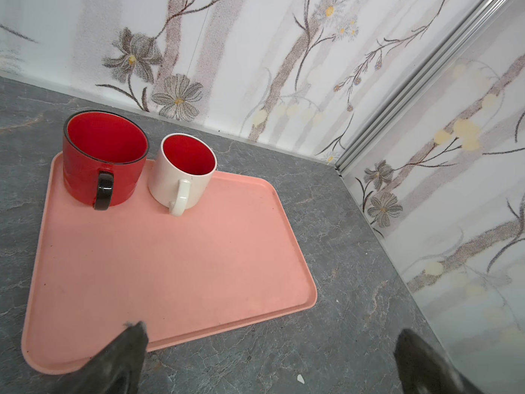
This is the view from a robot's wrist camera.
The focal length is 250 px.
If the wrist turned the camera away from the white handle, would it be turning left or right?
right
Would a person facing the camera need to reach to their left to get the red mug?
no
